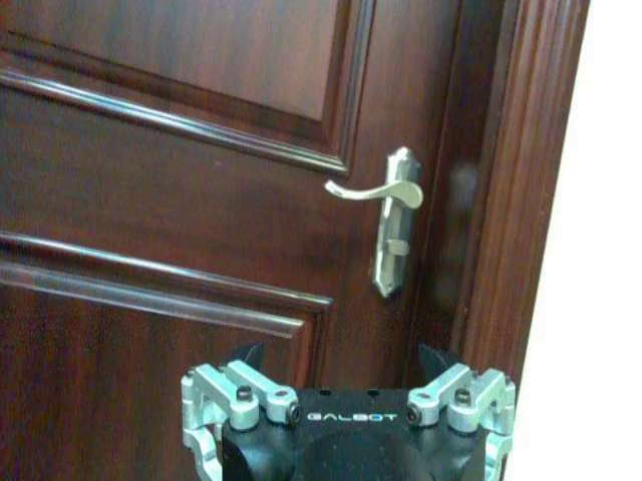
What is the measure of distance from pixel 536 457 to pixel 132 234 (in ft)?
1.676

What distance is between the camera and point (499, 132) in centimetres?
33.1

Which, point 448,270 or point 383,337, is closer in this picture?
point 448,270

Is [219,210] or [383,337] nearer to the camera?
[219,210]

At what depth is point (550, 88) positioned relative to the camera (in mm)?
322

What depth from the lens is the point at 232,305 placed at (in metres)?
0.408

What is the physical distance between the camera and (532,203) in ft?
1.071

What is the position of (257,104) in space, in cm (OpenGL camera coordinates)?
(-8.5, 12.8, -39.5)

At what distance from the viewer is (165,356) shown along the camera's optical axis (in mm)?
398

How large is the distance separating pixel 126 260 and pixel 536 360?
19.02 inches

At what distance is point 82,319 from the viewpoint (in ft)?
1.251

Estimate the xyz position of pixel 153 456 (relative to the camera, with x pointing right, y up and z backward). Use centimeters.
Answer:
(-21.9, -20.2, -40.7)

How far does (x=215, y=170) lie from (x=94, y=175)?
0.446 feet

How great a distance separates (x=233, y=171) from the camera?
0.395 metres

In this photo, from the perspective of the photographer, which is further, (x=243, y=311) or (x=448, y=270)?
(x=243, y=311)

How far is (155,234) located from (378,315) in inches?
11.36

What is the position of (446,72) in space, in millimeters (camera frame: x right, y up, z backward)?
(157, 168, -422)

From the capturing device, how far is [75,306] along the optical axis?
0.379m

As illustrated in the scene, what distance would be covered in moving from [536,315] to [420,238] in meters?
0.144

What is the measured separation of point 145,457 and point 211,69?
1.213 feet

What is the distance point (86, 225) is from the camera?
14.78 inches
